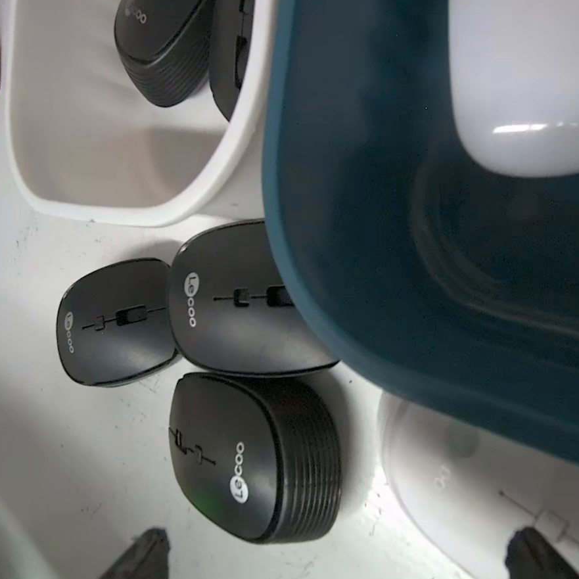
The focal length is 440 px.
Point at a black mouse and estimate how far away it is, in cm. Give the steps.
Pixel: (240, 330)
Opposite edges: (194, 236), (269, 375)
Size in pixels = sqrt((269 - 194)^2 + (375 - 236)^2) = 158 px
True size ≈ 6.2 cm
Distance from the camera = focal length * true size / size in pixels = 440 * 6.2 / 158 = 17.3 cm
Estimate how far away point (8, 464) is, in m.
0.35
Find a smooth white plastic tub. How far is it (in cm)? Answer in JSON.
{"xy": [122, 160], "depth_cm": 22.9}
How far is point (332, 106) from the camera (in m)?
0.12
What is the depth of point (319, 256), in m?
0.11
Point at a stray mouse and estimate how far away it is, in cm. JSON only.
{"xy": [254, 440], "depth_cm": 16.1}
